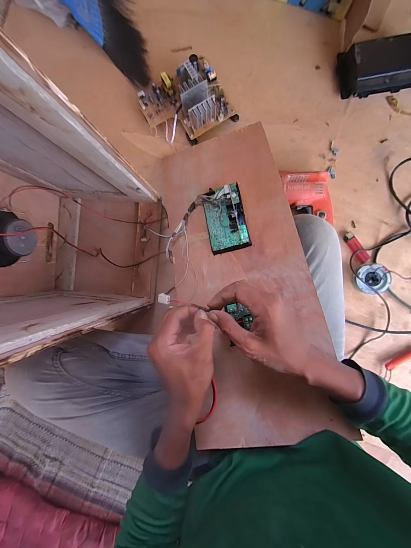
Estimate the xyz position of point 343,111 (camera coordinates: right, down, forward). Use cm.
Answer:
(32.3, -37.8, 54.2)

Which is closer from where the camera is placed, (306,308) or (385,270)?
(306,308)

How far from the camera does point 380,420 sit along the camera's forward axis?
0.289 meters

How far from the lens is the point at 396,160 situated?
54.1 cm

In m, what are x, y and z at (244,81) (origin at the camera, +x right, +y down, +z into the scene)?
(0.092, -0.462, 0.557)

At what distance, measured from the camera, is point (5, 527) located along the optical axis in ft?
2.019

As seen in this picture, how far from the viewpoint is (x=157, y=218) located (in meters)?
0.562

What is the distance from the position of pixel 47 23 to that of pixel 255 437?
1.024 m

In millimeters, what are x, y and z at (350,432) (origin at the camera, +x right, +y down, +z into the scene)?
(207, 227, 332)

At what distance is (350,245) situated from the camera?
547 millimetres

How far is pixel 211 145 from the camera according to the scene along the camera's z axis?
1.785 feet

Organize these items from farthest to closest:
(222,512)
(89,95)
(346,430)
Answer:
(89,95) > (346,430) > (222,512)

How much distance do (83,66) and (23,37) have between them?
0.162 meters

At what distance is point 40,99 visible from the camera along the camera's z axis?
0.222m

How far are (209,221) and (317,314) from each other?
0.870 ft

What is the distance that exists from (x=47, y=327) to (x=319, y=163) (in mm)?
628

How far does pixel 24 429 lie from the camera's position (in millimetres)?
627

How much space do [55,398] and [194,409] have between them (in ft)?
0.735

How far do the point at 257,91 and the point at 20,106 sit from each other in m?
0.522

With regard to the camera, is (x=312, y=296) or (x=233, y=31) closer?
(x=312, y=296)

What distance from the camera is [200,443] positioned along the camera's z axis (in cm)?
38.4

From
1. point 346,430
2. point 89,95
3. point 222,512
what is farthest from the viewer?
point 89,95

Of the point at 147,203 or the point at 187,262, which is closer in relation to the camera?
the point at 187,262
